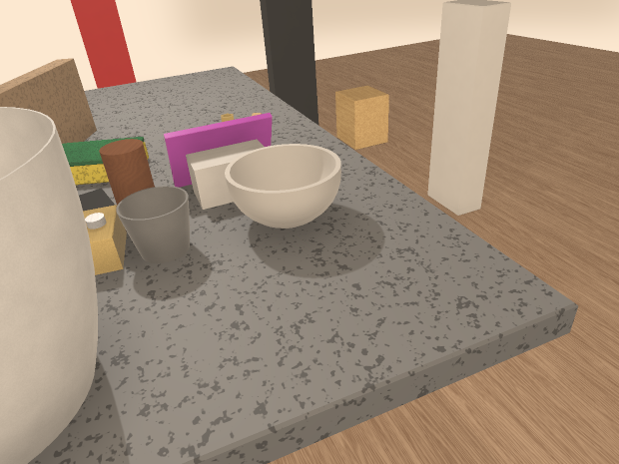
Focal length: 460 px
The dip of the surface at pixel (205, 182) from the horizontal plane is 90°.
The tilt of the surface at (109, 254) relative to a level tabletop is 90°.
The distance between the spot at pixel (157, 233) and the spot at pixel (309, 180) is 0.165 m.
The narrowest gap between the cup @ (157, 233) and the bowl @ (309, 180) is 0.036 m.
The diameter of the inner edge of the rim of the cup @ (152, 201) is 0.057 m.
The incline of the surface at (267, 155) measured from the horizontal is 87°.
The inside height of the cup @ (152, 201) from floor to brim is 0.046 m.
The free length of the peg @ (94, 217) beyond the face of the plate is 0.007 m.
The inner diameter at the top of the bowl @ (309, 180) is 0.098 m.
